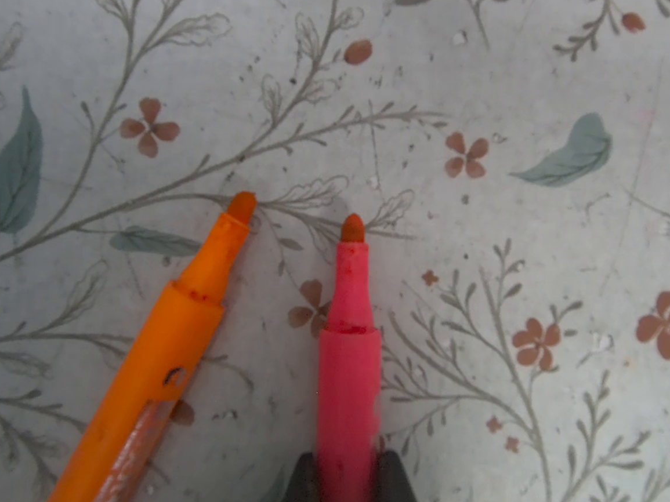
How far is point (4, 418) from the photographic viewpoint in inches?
3.94

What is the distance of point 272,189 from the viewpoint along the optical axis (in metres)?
0.102

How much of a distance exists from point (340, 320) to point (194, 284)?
0.034 metres

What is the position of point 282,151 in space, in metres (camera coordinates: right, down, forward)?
(-0.013, -0.024, 0.103)

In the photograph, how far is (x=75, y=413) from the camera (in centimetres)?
10.0

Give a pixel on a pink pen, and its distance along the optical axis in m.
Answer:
[348, 368], 0.086 m

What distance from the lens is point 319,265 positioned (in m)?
0.101

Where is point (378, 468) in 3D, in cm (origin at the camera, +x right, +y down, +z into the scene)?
(1.0, 4.7, 8.9)

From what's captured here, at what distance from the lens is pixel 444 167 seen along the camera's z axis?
0.102 m

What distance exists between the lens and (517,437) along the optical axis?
99mm

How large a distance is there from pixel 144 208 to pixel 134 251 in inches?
0.41

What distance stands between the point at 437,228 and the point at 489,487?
0.063m

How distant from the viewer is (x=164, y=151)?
4.05 inches

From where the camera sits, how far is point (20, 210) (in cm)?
10.2

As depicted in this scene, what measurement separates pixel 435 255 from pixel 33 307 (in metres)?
0.103
